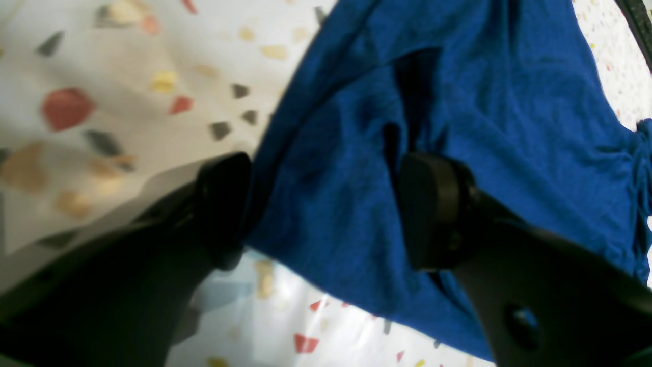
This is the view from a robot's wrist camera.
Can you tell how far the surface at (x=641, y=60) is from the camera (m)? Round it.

Approx. 0.39 m

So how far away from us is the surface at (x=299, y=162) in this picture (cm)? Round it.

Approx. 13 cm

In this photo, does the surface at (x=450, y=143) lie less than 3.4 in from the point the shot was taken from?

No

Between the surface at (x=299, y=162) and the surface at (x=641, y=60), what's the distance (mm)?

Approx. 553 mm

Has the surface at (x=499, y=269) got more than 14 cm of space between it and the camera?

No

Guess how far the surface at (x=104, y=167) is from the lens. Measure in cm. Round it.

Approx. 9 cm

